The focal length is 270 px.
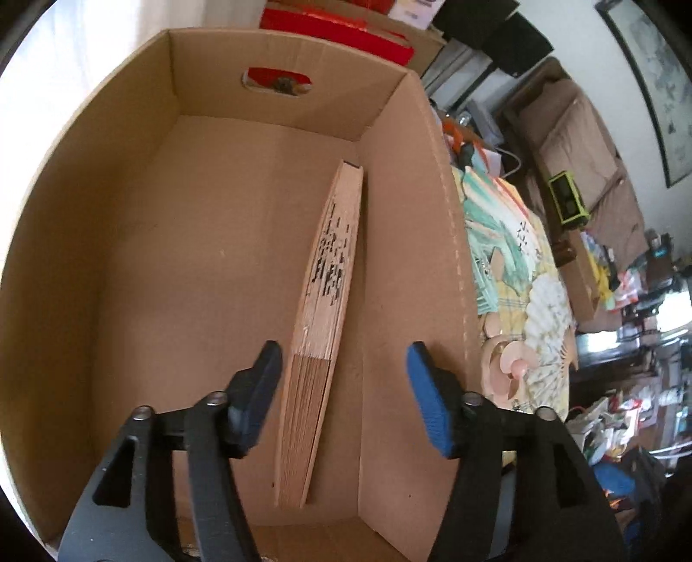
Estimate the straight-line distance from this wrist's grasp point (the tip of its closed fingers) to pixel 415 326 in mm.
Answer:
43

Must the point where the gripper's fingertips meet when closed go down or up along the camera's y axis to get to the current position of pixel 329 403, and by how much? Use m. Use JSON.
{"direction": "down", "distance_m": 0.056}

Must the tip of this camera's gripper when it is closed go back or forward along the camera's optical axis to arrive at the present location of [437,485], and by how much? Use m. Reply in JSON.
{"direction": "back", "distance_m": 0.033}

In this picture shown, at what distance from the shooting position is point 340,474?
160 mm

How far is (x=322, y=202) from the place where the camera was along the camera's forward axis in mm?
233

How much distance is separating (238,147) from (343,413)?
250 millimetres

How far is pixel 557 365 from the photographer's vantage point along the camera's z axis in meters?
0.307

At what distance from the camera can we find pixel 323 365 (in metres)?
0.176

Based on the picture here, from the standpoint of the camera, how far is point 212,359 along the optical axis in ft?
0.536

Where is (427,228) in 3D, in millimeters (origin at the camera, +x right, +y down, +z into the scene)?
(47, -28, 145)

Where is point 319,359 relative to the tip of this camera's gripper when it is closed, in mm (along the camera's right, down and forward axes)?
(-17, 21, 46)

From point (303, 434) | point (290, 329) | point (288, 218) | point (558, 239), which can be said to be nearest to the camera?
point (303, 434)

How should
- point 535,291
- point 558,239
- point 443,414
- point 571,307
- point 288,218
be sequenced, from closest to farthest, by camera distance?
point 443,414, point 288,218, point 535,291, point 558,239, point 571,307

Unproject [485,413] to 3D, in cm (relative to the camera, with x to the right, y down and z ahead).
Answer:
(4.3, 4.2, 6.6)

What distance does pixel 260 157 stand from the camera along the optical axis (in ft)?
0.736

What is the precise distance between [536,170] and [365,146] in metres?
0.727

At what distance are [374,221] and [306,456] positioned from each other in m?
0.187

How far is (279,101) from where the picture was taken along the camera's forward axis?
0.216 metres

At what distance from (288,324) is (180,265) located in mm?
94

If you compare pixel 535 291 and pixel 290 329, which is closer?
pixel 290 329

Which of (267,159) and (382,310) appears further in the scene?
(267,159)

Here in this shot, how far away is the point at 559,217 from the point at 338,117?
2.210 ft

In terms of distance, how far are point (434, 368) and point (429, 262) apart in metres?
0.065

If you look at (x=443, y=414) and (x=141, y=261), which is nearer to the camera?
(x=443, y=414)

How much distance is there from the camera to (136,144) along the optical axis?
150 mm

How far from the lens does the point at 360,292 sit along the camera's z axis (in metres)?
0.212

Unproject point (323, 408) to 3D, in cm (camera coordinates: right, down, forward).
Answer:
(-1.4, 8.9, 16.6)
